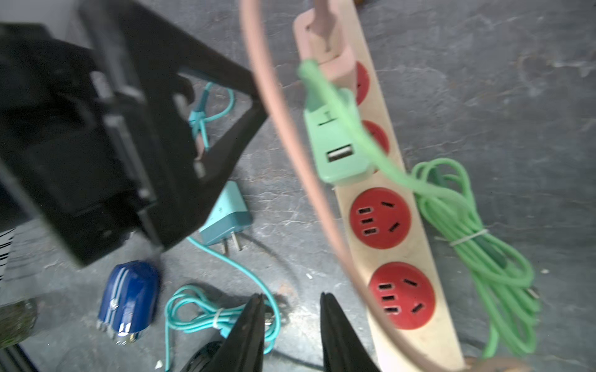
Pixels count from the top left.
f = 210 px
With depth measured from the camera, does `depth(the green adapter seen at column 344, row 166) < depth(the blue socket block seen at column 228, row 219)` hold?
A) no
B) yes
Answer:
B
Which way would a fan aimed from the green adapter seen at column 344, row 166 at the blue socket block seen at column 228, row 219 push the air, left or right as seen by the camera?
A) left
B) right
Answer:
A
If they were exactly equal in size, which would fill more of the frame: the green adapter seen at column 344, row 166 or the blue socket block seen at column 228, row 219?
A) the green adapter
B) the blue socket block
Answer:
A
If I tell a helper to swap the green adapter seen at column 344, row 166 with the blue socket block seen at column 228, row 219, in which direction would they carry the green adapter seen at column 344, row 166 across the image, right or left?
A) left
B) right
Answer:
A
